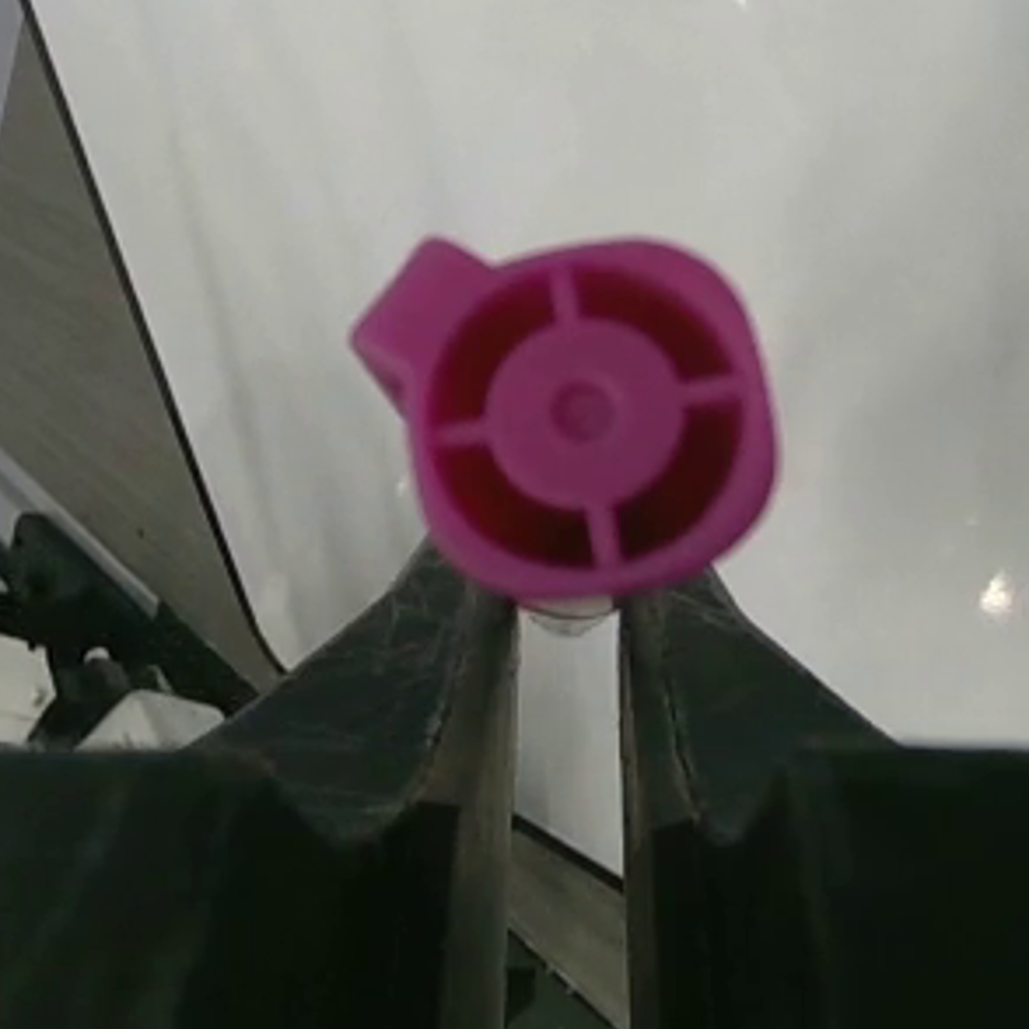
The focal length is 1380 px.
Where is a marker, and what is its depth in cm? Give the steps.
Pixel: (582, 418)
Opposite edges: (414, 467), (755, 330)
Size in pixels = √((755 - 414)² + (467 - 330)²) = 367 px
True size ≈ 1.9 cm
Distance = focal length × true size / size in pixels = 1380 × 1.9 / 367 = 7.1 cm
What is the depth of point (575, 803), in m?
0.371
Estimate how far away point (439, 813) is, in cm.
6.3
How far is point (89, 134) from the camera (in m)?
0.409
